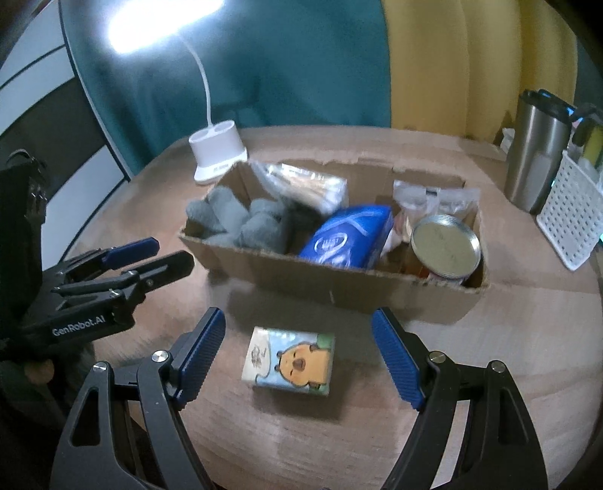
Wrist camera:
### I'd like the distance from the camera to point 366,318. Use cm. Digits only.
18.2

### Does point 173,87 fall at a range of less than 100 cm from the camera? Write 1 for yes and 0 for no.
1

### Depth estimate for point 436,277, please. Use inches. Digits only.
5.0

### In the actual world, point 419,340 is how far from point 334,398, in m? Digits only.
0.102

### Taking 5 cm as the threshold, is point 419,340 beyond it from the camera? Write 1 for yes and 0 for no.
1

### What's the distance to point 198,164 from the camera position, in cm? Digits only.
39.0

